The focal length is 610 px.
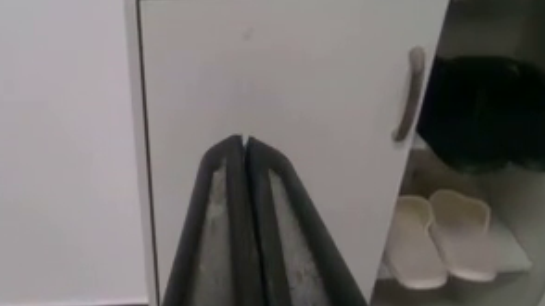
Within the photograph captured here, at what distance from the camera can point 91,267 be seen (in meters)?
0.921

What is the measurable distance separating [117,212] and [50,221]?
100mm

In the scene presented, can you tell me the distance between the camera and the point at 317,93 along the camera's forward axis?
0.492m

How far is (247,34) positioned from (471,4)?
16.52 inches

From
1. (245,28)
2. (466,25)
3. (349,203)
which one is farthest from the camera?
(466,25)

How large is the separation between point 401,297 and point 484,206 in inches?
9.06

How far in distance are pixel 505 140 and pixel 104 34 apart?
44.8cm

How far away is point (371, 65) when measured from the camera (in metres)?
0.488

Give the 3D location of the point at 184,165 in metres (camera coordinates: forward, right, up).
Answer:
(0.502, -0.074, -0.011)

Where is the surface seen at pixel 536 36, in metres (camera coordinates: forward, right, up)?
(0.768, 0.308, 0.137)

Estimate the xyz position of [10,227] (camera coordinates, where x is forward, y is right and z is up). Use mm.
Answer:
(845, -384, -108)

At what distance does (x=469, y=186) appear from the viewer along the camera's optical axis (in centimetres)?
88.4

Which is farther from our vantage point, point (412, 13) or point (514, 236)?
point (514, 236)

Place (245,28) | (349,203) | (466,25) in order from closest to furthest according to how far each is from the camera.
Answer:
(245,28) < (349,203) < (466,25)

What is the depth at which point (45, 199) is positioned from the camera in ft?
2.711

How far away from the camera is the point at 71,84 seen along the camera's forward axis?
0.731 meters

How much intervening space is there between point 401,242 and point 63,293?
0.537 m

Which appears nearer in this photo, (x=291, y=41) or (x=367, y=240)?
(x=291, y=41)

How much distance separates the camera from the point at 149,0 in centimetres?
41.7

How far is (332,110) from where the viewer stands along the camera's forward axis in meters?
0.505

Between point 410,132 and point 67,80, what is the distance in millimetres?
419

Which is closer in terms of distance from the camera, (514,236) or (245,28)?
(245,28)

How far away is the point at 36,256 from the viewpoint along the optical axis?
0.888 metres
